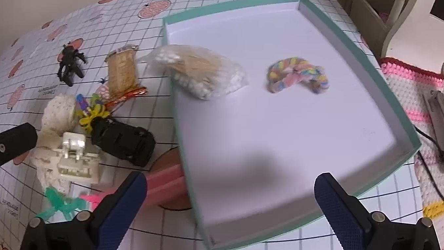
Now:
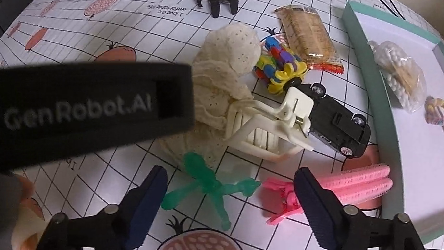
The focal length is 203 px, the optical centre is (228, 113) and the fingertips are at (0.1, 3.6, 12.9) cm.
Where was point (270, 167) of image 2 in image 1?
[96, 187]
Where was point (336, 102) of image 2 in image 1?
[123, 124]
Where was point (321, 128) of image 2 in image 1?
[110, 150]
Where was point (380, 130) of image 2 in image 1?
[176, 129]
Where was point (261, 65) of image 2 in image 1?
[77, 117]
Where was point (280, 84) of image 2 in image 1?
[87, 127]
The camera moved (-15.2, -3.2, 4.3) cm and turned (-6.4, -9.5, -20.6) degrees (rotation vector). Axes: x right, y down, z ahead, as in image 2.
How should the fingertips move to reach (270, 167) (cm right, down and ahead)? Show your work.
Same point in image 1: (96, 187)
Lens distortion: too large to triangulate
Depth ≈ 14.9 cm
Right of the camera ≈ 3.2 cm
Down from the camera ≈ 4.1 cm
Offset = (right, down, depth) - fingertips = (3.2, 4.1, 14.9) - (0.1, 3.6, 12.9) = (3.1, 0.5, 2.0) cm
Between the fingers? no
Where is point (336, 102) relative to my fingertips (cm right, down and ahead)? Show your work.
Same point in image 1: (123, 124)
Lens distortion: too large to triangulate
Depth ≈ 14.5 cm
Right of the camera ≈ 8.6 cm
Down from the camera ≈ -0.9 cm
Offset = (right, down, depth) - fingertips = (8.6, -0.9, 14.5) - (0.1, 3.6, 12.9) = (8.5, -4.5, 1.6) cm
Between the fingers? no
